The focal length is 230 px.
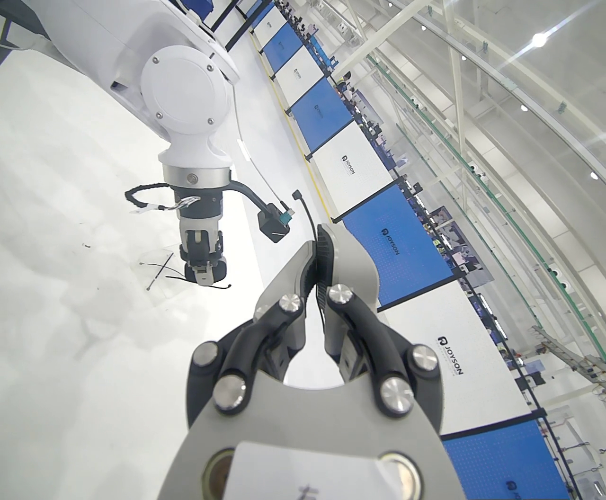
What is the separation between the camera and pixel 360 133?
12.837ft

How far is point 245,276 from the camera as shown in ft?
2.026

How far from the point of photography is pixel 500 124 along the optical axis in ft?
14.604

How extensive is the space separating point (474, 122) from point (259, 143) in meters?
4.687

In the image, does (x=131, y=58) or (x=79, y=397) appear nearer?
(x=131, y=58)

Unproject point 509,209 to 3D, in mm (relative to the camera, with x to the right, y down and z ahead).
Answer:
(4066, -679, 4503)

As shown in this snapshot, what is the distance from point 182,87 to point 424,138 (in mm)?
6182

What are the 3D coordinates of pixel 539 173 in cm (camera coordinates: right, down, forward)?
(430.4, -131.4, 404.8)

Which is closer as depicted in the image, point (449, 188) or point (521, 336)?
point (521, 336)

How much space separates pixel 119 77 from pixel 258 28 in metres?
7.887

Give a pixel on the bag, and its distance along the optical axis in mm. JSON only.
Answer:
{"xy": [158, 258], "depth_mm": 447}

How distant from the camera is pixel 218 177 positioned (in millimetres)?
259

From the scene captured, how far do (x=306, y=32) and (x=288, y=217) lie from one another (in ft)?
22.482

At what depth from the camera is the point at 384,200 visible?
3360mm

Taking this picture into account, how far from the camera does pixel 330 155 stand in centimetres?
420.8

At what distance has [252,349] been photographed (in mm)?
70

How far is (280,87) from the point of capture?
525.6 centimetres

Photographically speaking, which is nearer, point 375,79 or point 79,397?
point 79,397
